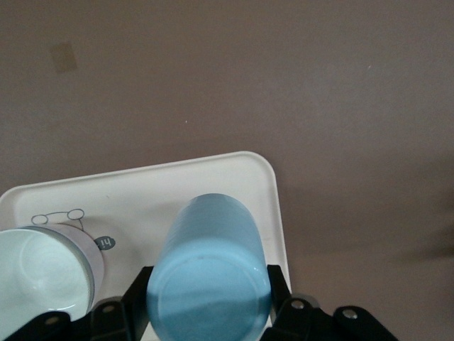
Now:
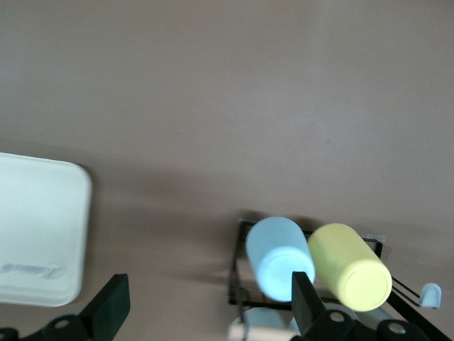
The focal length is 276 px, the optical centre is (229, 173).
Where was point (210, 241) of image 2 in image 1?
[441, 202]
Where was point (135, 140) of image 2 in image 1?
[314, 98]
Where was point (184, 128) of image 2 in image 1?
[373, 63]
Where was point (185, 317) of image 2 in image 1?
[434, 311]
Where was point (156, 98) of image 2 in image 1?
[326, 34]
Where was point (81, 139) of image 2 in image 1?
[245, 118]
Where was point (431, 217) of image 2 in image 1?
out of view
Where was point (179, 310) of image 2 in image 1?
[423, 304]
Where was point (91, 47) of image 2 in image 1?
out of view
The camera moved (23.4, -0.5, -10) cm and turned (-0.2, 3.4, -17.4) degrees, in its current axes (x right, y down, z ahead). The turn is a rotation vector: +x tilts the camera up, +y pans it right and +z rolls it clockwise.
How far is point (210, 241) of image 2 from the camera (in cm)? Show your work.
In image 1: (441, 202)
Lens distortion: small
Without the rotation = (441, 202) rotated by (0.2, -3.4, 17.4) degrees = (399, 257)
Disparity in x = 399 - 210 = 189 px
Pixels from centre = 399 - 229 = 170 px
Depth = (focal length × move right - pixels from centre × move ahead) / disparity = (276 × 23.4 - 170 × (-10)) / 189 = (6458.4 - (-1700)) / 189 = 8158.4 / 189 = 43.2 cm
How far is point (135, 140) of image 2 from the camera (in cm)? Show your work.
In image 1: (314, 98)
Lens distortion: small
Without the rotation = (314, 98) rotated by (0.2, -3.4, 17.4) degrees = (315, 124)
Disparity in x = 315 - 135 = 180 px
Pixels from centre = 315 - 229 = 86 px
Depth = (focal length × move right - pixels from centre × move ahead) / disparity = (276 × 23.4 - 86 × (-10)) / 180 = (6458.4 - (-860)) / 180 = 7318.4 / 180 = 40.7 cm
